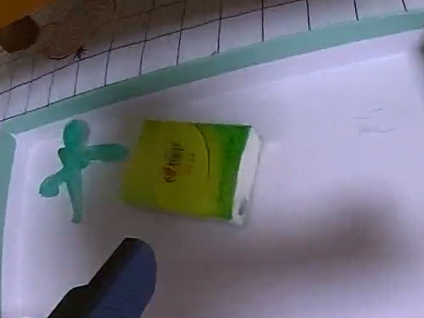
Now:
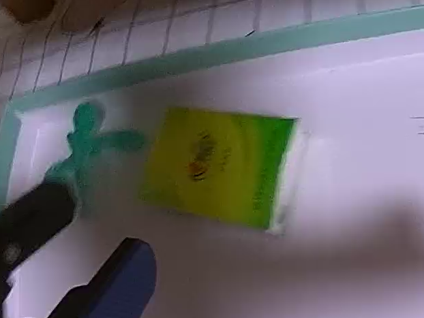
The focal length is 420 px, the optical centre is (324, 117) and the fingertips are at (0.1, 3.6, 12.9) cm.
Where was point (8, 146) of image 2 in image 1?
[5, 164]
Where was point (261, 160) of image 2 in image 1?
[221, 162]
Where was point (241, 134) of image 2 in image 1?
[203, 141]
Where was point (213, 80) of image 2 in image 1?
[181, 95]
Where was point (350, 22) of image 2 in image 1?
[298, 38]
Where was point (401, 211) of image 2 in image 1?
[349, 201]
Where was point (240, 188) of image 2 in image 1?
[206, 187]
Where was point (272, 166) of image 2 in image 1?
[231, 167]
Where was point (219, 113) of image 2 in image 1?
[184, 124]
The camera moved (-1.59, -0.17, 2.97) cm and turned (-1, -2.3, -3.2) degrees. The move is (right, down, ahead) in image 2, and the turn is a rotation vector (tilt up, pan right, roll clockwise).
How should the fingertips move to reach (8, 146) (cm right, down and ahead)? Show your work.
In image 1: (5, 164)
Lens distortion: too large to triangulate
Estimated depth ≈ 20.5 cm
Right of the camera ≈ -19.5 cm
Down from the camera ≈ 1.8 cm
From the fingertips = (right, down, depth) - fingertips = (-19.5, 1.8, 20.5) - (0.1, 3.6, 12.9) = (-19.6, -1.8, 7.6) cm
Between the fingers? no
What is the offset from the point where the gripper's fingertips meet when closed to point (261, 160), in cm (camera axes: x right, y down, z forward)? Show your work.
In image 1: (221, 162)
Lens distortion: too large to triangulate
Estimated depth ≈ 16.4 cm
Right of the camera = (x - centre x) · depth / focal length = (261 - 324) · 16.4 / 420 = -2.5 cm
Down from the camera = (y - centre y) · depth / focal length = (160 - 117) · 16.4 / 420 = 1.7 cm
From the fingertips = (right, down, depth) - fingertips = (-2.5, 1.7, 16.4) - (0.1, 3.6, 12.9) = (-2.6, -1.9, 3.5) cm
Between the fingers? no
